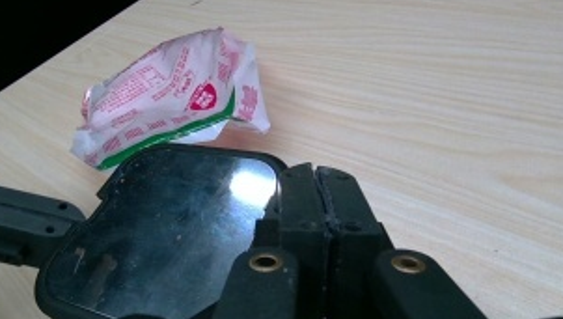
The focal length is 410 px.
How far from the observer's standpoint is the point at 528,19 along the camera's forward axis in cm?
31.6

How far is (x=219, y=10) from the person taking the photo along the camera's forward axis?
1.534ft

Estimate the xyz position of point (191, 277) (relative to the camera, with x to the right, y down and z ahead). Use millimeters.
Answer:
(-24, 31, 107)

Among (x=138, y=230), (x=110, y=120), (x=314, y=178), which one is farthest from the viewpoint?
(x=110, y=120)

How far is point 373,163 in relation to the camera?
0.25 metres

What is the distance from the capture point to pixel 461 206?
0.696 ft

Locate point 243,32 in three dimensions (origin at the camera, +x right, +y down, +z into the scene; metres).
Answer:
(-0.039, -0.128, 0.413)

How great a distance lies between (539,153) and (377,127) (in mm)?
93

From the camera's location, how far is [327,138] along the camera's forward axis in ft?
0.89

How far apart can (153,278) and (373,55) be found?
0.869ft

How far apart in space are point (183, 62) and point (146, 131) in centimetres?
7.3

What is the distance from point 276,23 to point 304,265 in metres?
0.36

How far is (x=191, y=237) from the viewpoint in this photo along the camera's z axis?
13.1 centimetres

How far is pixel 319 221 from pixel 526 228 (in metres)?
0.16

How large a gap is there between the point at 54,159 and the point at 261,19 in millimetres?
239

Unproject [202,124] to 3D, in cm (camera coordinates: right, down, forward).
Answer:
(-4.0, -1.8, 20.6)

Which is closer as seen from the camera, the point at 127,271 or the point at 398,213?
the point at 127,271

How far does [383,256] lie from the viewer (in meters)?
0.07

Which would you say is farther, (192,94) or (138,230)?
(192,94)

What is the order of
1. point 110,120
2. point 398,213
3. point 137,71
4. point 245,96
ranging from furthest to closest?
point 137,71, point 110,120, point 245,96, point 398,213

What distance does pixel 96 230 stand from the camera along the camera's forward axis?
139mm

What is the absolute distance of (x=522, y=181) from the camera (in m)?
0.21

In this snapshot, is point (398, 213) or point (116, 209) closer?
point (116, 209)
